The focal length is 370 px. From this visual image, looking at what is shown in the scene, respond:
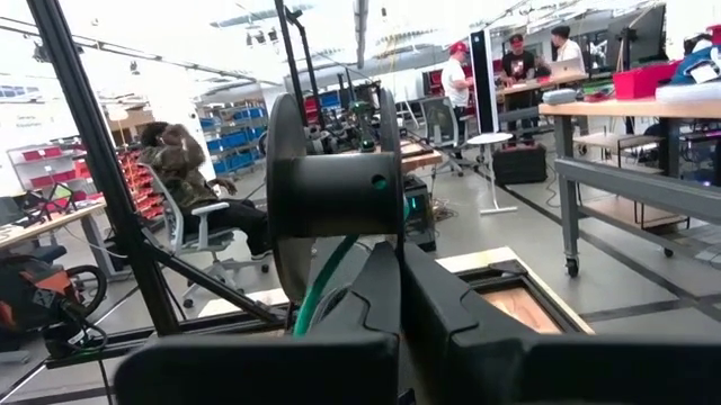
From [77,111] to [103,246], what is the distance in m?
3.451

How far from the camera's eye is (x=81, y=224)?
3.367m

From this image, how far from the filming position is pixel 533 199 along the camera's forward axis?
3659 mm

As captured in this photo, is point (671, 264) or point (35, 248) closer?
point (671, 264)

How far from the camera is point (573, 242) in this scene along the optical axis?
82.59 inches

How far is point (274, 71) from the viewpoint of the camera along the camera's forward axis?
5588 mm

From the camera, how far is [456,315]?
0.207ft

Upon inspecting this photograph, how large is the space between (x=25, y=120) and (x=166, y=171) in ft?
9.311

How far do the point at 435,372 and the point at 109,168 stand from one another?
0.761 metres

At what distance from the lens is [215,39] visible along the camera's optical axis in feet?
17.356

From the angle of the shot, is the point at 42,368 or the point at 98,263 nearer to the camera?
the point at 42,368

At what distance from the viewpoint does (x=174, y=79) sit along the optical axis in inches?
204.31

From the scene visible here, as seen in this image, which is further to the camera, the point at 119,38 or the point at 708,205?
the point at 119,38

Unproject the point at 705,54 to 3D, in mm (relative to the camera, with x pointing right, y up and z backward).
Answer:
(1128, 474, -1175)

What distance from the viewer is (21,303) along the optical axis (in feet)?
2.364

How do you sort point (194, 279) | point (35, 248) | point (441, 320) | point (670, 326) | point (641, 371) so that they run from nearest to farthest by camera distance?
1. point (641, 371)
2. point (441, 320)
3. point (194, 279)
4. point (670, 326)
5. point (35, 248)

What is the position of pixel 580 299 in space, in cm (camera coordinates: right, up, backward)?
(121.8, -54.4, -197.7)

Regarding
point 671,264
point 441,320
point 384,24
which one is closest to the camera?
point 441,320

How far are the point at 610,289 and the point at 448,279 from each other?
2.435 m

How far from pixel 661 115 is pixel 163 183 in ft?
9.285

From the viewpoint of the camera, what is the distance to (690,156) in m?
2.784

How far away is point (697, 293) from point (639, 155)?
2.503 feet

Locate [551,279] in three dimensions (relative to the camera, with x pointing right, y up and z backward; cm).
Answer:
(118.7, -48.6, -222.4)
